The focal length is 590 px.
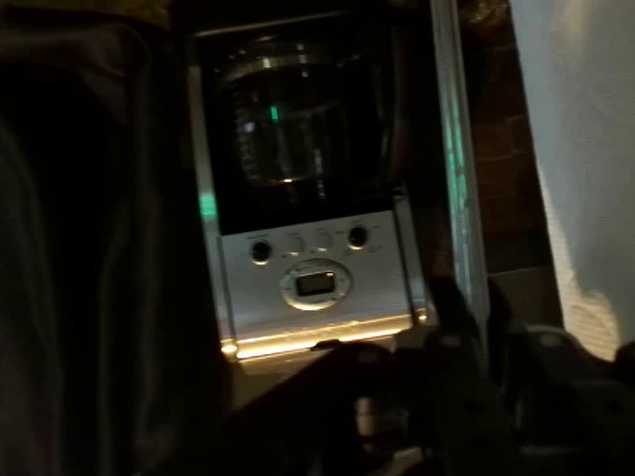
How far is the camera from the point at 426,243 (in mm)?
555

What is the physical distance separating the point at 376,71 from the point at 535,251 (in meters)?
0.363

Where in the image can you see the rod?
[461,161]

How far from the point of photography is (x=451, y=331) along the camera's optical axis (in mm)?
128

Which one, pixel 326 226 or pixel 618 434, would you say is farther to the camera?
pixel 326 226

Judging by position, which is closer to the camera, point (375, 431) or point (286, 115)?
point (375, 431)

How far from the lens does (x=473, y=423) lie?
90 mm

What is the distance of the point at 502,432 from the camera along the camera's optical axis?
8.8 cm

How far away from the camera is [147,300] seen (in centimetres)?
63.6

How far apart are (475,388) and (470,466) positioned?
0.072 ft

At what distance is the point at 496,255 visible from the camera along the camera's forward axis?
77.7cm

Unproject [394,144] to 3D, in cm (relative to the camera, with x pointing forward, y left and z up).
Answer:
(53.1, -7.0, 8.5)

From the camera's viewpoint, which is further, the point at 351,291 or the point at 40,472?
the point at 40,472

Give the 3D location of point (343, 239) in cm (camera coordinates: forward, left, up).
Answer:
(52.5, -2.3, -0.2)

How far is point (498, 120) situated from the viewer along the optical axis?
2.595ft

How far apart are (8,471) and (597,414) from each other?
0.741m

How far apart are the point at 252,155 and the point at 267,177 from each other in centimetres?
2.6

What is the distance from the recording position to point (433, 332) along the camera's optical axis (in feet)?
0.428
